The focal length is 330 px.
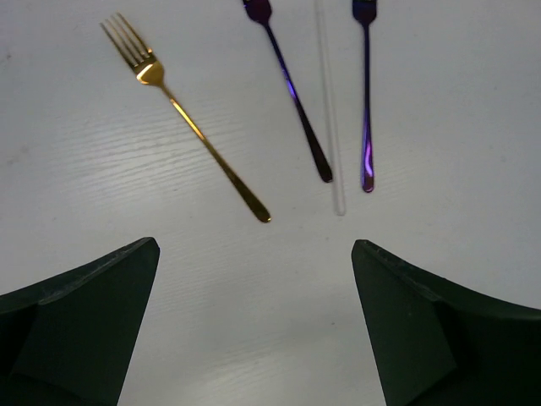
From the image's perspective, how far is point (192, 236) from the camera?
27.9 cm

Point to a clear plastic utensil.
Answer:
(331,109)

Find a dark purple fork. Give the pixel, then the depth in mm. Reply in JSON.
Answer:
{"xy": [292, 89], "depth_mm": 291}

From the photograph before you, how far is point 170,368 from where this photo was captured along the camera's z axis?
271 mm

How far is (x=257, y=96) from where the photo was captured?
0.951 ft

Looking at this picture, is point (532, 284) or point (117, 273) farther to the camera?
point (532, 284)

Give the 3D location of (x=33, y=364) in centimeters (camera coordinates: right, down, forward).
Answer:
(-5.1, 3.4, 7.1)

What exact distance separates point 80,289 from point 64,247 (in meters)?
0.216

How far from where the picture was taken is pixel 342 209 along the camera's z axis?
0.287 meters

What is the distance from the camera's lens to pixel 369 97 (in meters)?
0.297

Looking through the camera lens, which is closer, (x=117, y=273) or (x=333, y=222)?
(x=117, y=273)

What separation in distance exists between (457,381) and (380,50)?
0.988 feet

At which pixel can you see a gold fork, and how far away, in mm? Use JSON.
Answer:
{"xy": [189, 123], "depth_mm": 282}

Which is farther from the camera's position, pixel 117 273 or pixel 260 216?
pixel 260 216

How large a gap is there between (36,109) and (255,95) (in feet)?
0.609

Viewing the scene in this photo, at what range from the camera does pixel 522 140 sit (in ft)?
1.004

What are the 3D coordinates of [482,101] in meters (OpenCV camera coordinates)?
(0.201, -0.100, 0.305)

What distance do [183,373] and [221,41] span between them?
28.6 centimetres

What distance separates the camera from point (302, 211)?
11.30 inches

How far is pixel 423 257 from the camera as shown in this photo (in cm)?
29.2
